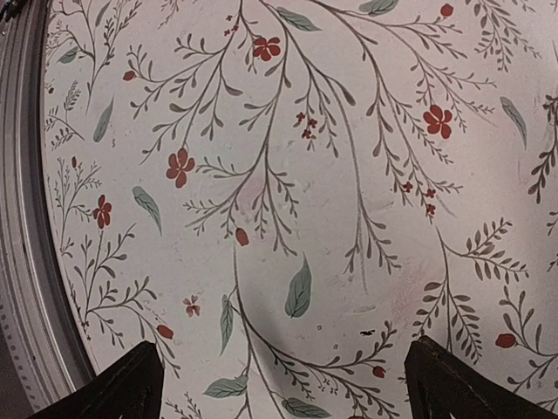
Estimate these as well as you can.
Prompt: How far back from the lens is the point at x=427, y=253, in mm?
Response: 109 millimetres.

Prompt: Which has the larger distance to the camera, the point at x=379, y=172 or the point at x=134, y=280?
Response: The point at x=134, y=280.

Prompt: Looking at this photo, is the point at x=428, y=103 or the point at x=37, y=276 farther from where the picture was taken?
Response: The point at x=37, y=276.

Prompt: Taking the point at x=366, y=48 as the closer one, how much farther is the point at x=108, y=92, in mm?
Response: 43 millimetres.

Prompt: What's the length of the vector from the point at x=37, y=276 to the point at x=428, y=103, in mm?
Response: 288 millimetres.

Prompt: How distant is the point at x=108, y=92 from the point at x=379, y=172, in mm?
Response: 170 millimetres.

